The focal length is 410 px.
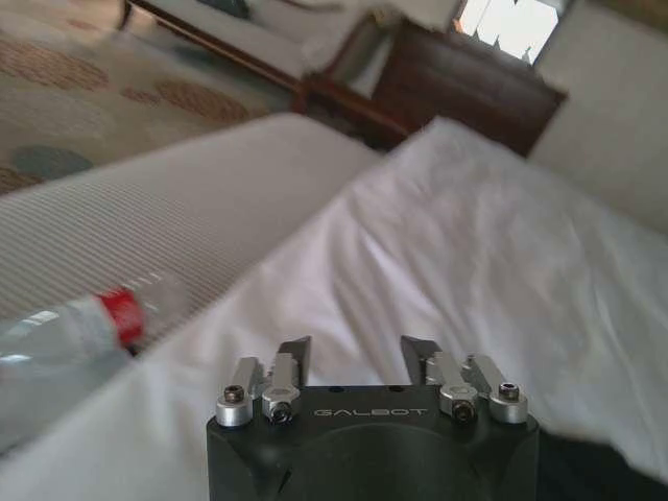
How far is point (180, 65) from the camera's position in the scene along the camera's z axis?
2.766 m

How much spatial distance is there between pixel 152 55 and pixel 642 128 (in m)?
3.289

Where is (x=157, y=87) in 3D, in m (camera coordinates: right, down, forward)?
(-1.007, -0.949, 2.312)

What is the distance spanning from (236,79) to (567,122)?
2.365 metres

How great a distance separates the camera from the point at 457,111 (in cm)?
263.4

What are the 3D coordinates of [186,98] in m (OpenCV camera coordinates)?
(-0.851, -0.894, 2.341)

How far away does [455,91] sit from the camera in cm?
259.4

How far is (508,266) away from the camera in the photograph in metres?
0.607

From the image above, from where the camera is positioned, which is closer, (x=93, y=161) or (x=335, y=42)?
(x=93, y=161)

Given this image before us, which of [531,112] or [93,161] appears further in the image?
[531,112]

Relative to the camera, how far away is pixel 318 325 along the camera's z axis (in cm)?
35.0

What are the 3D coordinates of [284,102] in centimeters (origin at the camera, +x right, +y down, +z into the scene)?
(-37.0, -110.9, 299.1)

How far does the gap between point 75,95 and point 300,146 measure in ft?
4.421

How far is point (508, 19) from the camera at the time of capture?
105.87 inches

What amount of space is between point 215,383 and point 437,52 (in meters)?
2.730

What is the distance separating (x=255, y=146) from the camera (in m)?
1.058

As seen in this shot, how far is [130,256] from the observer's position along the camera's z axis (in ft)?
1.902

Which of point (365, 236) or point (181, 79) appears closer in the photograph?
point (365, 236)

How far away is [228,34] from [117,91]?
934mm

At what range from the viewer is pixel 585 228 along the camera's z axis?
93.0cm

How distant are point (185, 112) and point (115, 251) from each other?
1848mm

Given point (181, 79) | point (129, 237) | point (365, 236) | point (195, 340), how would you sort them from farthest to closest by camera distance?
point (181, 79), point (129, 237), point (365, 236), point (195, 340)

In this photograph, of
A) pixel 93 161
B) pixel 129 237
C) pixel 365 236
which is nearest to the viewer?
pixel 365 236
